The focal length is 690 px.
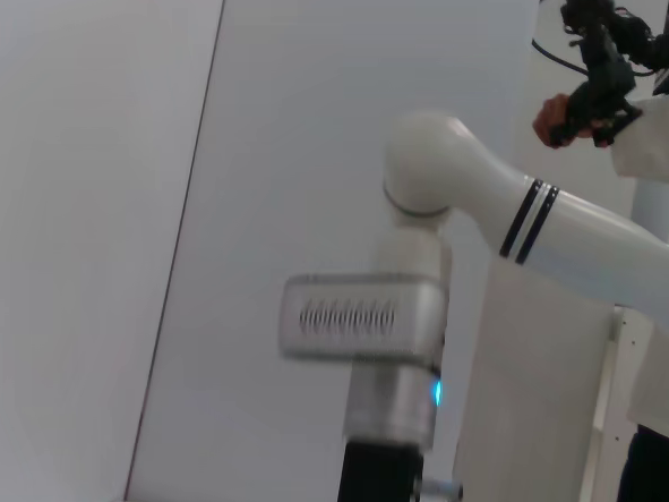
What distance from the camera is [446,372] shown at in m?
0.813

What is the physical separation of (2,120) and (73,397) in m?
0.294

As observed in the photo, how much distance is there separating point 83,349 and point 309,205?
311 mm

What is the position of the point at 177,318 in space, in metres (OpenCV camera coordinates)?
(-0.196, 0.085, 0.862)

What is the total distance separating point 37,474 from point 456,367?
458mm

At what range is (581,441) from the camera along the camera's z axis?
5.687ft

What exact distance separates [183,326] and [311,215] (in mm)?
211

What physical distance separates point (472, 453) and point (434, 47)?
1.199 meters

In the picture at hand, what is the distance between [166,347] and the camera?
2.822 ft

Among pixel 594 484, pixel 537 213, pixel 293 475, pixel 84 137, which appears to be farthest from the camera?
pixel 594 484

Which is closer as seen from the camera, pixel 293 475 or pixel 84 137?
pixel 84 137

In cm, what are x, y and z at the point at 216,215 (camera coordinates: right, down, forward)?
(-14.8, -4.4, 86.8)

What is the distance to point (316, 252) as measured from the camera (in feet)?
2.782

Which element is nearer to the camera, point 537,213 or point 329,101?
point 537,213

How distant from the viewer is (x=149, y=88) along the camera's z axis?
0.748 m

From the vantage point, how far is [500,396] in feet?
5.770

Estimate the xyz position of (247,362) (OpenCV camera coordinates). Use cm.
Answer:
(-10.7, 13.6, 84.6)

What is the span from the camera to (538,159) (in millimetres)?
1703

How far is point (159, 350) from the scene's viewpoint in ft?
2.822

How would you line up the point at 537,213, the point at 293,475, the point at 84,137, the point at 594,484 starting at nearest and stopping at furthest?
the point at 537,213
the point at 84,137
the point at 293,475
the point at 594,484

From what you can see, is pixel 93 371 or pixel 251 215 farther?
pixel 251 215

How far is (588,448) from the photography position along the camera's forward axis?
1.732 meters

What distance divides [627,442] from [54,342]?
56.34 inches
